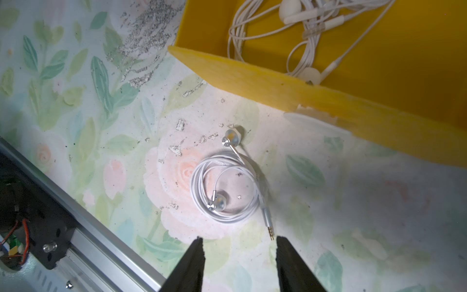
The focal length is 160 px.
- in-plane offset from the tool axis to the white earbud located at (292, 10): Right by 4.0 centimetres and up by 12.0 centimetres
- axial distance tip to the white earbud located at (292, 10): 8.8 centimetres
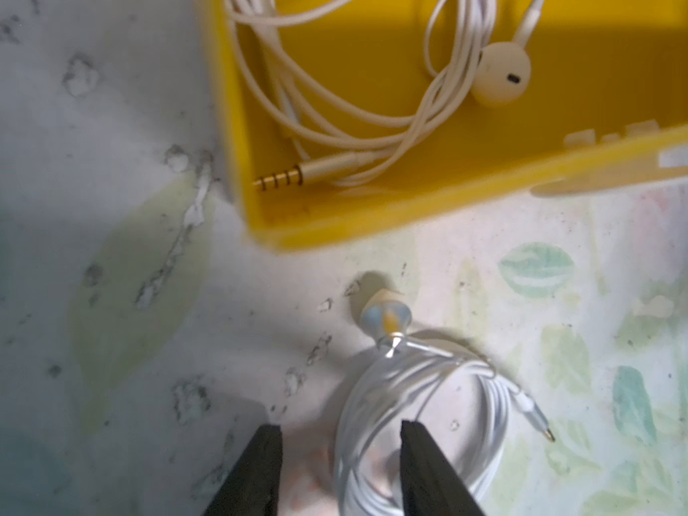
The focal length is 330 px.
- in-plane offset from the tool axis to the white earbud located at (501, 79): Right by 4.5 centimetres and up by 8.3 centimetres
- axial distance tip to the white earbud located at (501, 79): 3.9 centimetres
